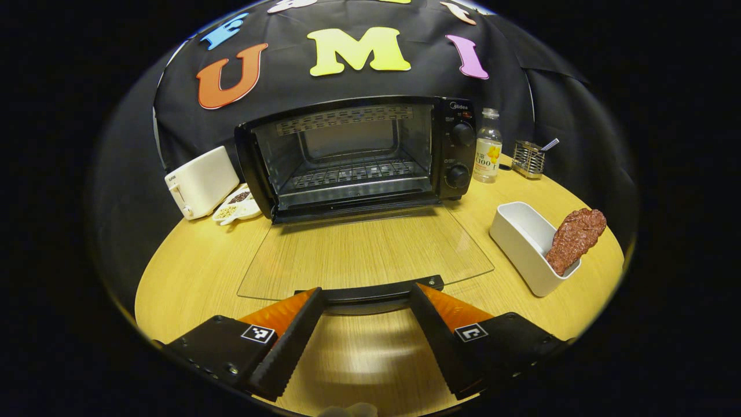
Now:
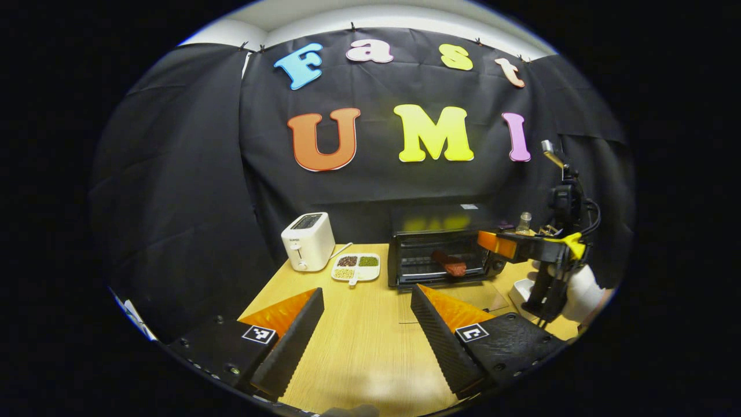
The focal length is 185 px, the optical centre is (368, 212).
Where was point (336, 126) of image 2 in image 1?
[241, 62]
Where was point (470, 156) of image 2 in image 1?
[405, 66]
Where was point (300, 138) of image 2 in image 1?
[205, 84]
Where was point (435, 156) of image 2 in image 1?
[358, 67]
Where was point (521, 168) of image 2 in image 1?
[478, 87]
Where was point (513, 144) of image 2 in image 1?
[464, 61]
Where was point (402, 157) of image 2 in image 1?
[313, 72]
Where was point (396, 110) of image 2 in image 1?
[309, 35]
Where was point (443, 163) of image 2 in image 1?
[369, 73]
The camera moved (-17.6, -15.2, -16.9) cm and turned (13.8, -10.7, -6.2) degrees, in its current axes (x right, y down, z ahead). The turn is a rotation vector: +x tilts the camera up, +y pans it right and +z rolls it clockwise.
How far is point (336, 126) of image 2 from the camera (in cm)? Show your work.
In image 1: (241, 62)
Lens distortion: too large to triangulate
Depth by eye ≈ 67.4 cm
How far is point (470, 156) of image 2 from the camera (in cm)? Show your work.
In image 1: (405, 66)
Lens distortion: too large to triangulate
Depth by eye ≈ 68.9 cm
